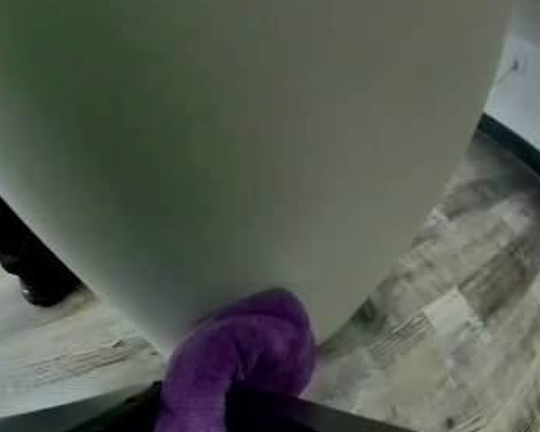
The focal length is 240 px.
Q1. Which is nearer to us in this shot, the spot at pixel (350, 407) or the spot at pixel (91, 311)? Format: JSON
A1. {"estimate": "spot at pixel (350, 407)"}

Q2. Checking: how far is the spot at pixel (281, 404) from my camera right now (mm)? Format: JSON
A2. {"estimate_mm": 69}

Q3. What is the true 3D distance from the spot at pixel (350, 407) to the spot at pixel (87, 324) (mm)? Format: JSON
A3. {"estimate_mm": 399}

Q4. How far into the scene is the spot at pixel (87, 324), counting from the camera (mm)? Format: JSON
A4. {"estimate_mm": 271}

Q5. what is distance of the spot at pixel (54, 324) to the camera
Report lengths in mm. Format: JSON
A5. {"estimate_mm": 259}

